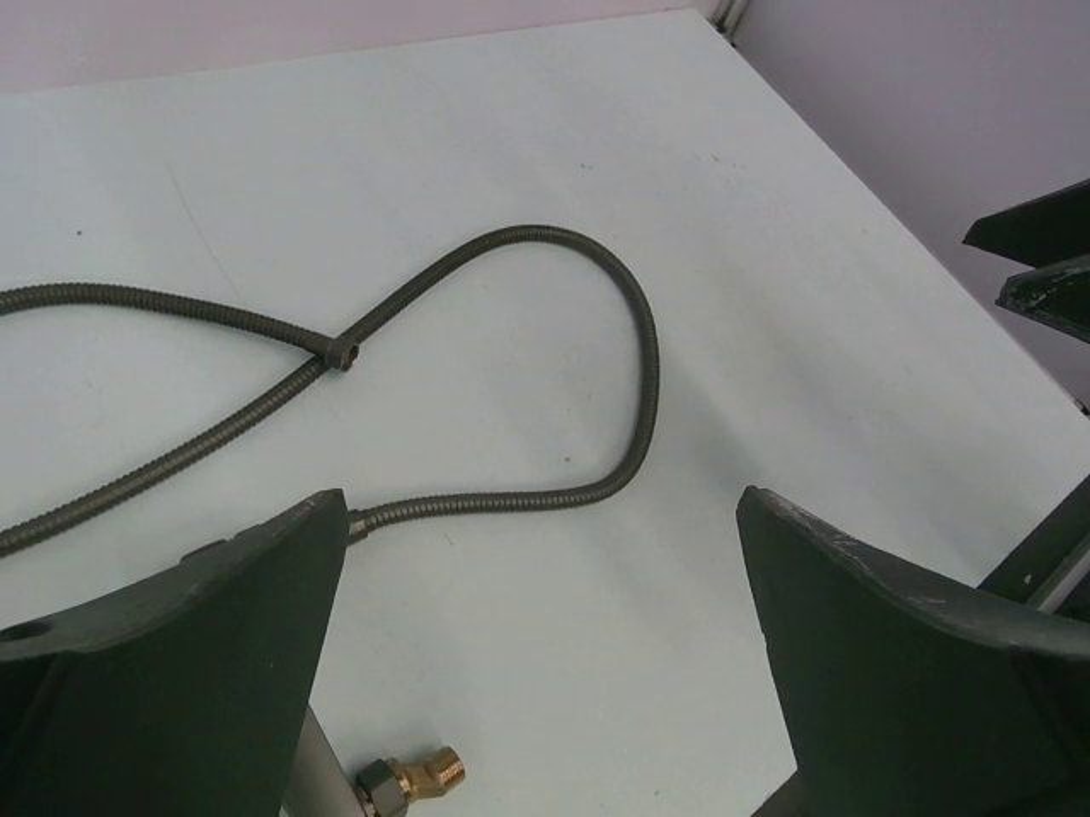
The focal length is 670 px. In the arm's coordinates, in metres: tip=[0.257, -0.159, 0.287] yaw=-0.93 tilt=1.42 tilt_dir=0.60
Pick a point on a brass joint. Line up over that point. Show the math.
Brass joint: pixel (430, 778)
Where the gripper would land: (424, 684)
Error right in the picture ≈ 0.006 m
Error up in the picture ≈ -0.049 m
Picture right, in the arm's axes = (cos(yaw), sin(yaw)) = (cos(-0.93), sin(-0.93)) = (0.598, -0.802)
Picture up, in the arm's axes = (-sin(yaw), cos(yaw)) = (0.802, 0.598)
Move = error right × picture right + error up × picture up = 0.006 × (0.598, -0.802) + (-0.049) × (0.802, 0.598) = (-0.036, -0.034) m
Goal = tip + move = (0.257, -0.159) + (-0.036, -0.034) = (0.221, -0.193) m
Distance to move = √((-0.036)² + (-0.034)²) = 0.050 m
Lined up before the move (within 0.02 m)? 0.050 ≥ 0.02, so no
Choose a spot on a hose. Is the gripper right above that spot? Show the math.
Hose: pixel (334, 353)
Where the gripper would land: (424, 684)
Error right in the picture ≈ -0.079 m
Error up in the picture ≈ 0.201 m
Picture right, in the arm's axes = (cos(yaw), sin(yaw)) = (cos(-0.93), sin(-0.93)) = (0.598, -0.802)
Picture up, in the arm's axes = (-sin(yaw), cos(yaw)) = (0.802, 0.598)
Move = error right × picture right + error up × picture up = -0.079 × (0.598, -0.802) + 0.201 × (0.802, 0.598) = (0.114, 0.184) m
Goal = tip + move = (0.257, -0.159) + (0.114, 0.184) = (0.371, 0.025) m
Distance to move = √(0.114² + 0.184²) = 0.216 m
Lined up (within 0.02 m)? 0.216 ≥ 0.02, so no
